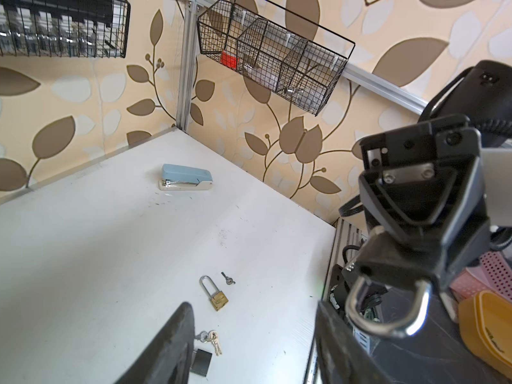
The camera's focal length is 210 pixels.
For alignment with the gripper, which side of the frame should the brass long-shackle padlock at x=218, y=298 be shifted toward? right
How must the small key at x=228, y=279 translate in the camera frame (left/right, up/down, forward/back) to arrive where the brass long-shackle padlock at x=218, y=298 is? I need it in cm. left 1.5, then down 2.0, then back 4.4
